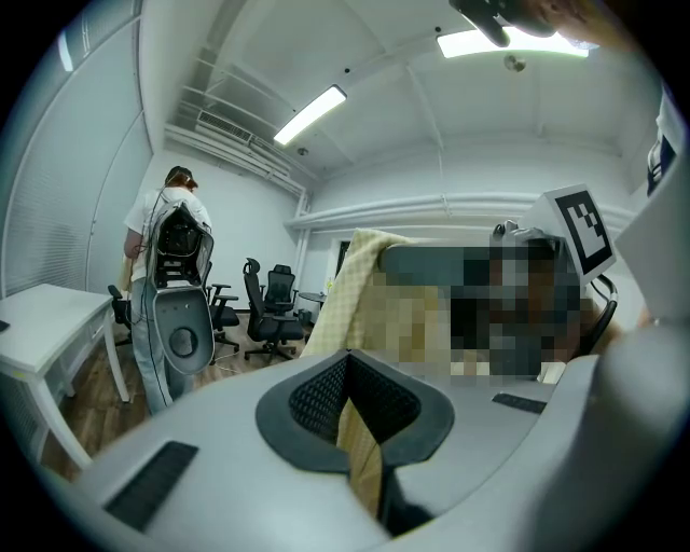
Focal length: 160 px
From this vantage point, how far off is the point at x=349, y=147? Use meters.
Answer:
Maybe 2.606 meters.
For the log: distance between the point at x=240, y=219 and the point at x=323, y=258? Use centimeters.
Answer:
About 190.9 centimeters apart.
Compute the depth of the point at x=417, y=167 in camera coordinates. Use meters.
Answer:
About 2.221 meters from the camera.
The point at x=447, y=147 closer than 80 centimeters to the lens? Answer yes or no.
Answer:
No
